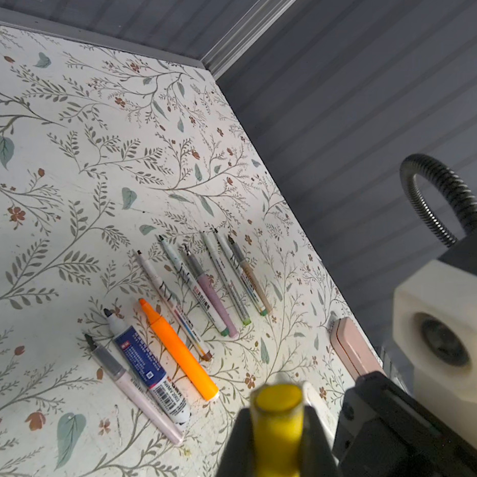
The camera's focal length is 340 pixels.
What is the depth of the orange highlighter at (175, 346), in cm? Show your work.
Physical size ~ 12.0 cm
Edges: (139, 299), (214, 397)
Size in the image = sqrt((214 - 139)**2 + (397 - 299)**2) = 123 px
Depth = focal length * physical size / size in the image = 340 * 12.0 / 123 = 33.2 cm
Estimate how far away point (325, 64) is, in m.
0.702
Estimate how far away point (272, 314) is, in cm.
51.6
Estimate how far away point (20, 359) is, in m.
0.244
